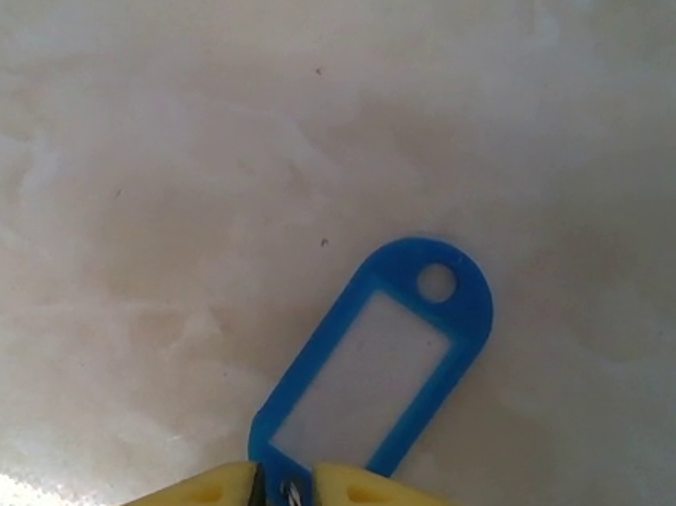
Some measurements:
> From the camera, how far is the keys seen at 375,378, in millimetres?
99
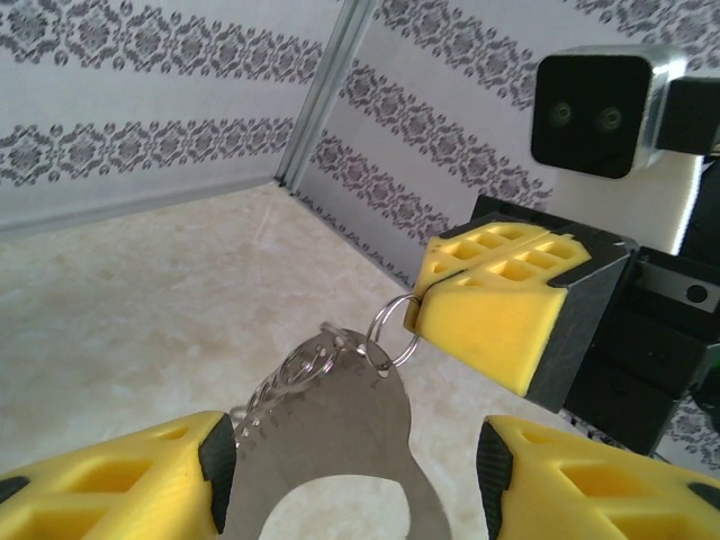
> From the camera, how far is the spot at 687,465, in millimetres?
656
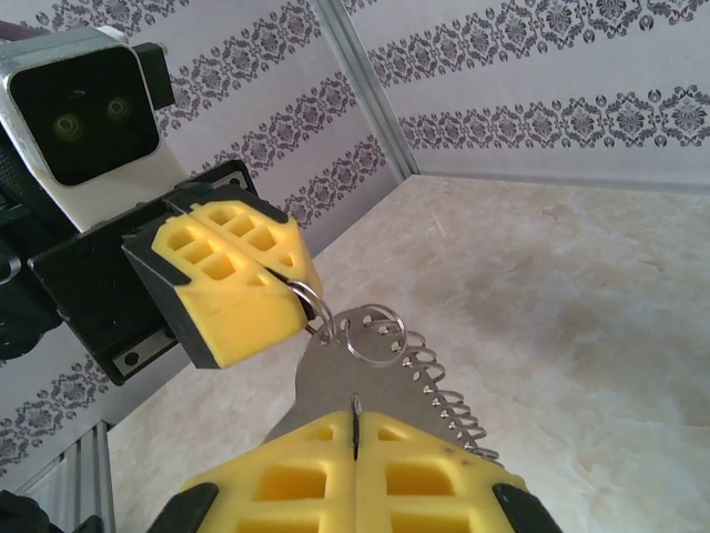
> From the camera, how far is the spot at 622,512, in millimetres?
285
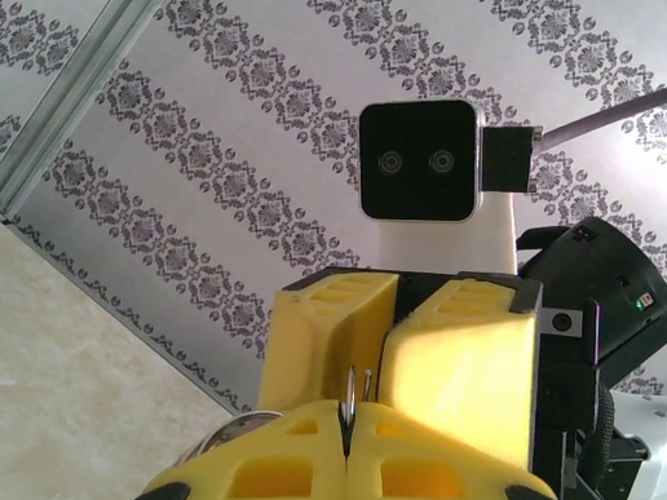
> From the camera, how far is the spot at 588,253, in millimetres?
229
